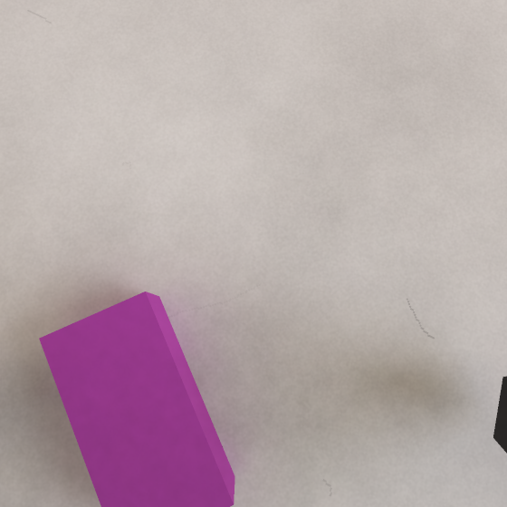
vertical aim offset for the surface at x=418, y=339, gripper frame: 0.008 m up.
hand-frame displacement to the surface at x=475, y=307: 0.055 m to the right; 0.014 m up; 0.018 m forward.
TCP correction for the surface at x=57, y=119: 0.047 m to the left; 0.059 m up.
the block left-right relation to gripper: Left.
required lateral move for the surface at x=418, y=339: Right.
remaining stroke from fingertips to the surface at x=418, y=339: 0.015 m.
